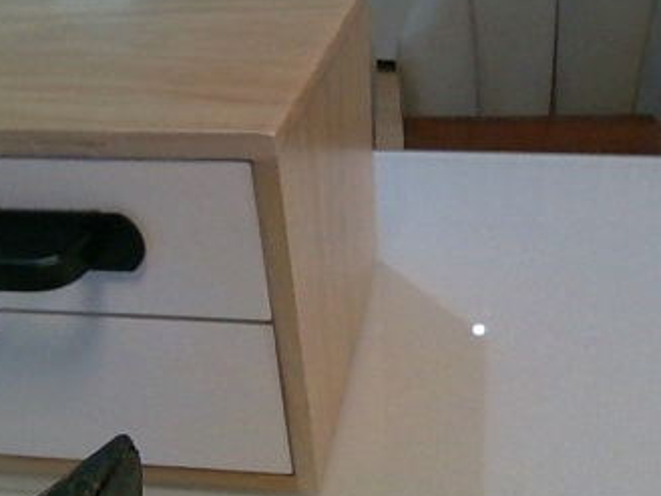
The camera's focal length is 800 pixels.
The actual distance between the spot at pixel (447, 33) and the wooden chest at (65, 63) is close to 83.2 cm.
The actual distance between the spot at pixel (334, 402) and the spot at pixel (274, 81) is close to 19.5 cm.
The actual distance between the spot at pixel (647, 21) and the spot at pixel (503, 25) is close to 21.4 cm.
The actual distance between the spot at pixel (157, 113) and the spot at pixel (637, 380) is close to 35.8 cm.
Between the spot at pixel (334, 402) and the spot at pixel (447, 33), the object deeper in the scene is the spot at pixel (447, 33).
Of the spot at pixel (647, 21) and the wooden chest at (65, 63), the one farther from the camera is the spot at pixel (647, 21).
